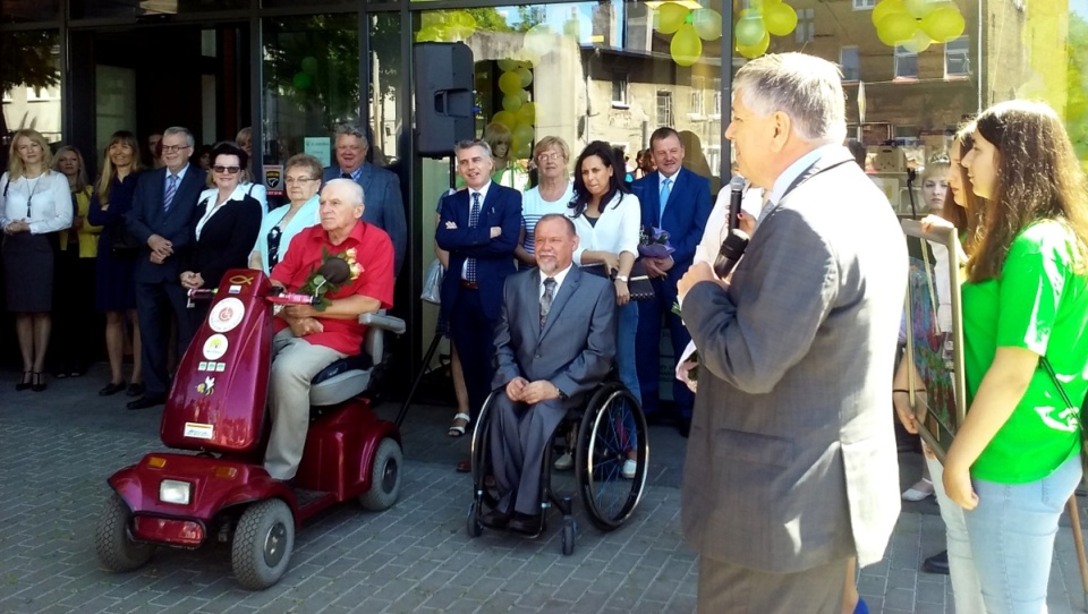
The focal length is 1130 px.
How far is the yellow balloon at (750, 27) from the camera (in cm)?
738.7
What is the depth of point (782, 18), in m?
7.469
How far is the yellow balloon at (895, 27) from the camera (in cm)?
726.6
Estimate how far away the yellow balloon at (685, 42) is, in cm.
764.8
